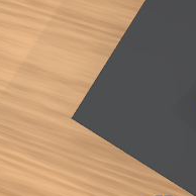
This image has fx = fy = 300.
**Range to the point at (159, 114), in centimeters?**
19.4 centimeters

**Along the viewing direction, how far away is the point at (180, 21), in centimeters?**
19.9 centimeters

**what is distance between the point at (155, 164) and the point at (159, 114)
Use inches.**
1.3 inches

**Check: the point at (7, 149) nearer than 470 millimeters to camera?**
yes

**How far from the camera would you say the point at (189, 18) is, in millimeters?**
198 millimeters

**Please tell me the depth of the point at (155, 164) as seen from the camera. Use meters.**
0.191 meters

